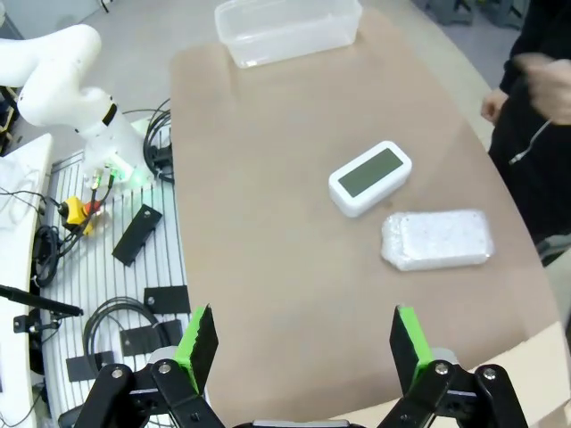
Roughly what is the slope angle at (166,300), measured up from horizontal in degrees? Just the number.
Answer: 6
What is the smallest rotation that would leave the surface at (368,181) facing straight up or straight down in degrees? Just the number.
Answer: 1
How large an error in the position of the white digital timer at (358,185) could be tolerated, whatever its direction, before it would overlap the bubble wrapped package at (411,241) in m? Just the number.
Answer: 0.034
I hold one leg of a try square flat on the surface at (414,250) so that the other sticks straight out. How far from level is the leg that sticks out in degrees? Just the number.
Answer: 89
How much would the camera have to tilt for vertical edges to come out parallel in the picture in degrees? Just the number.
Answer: 64
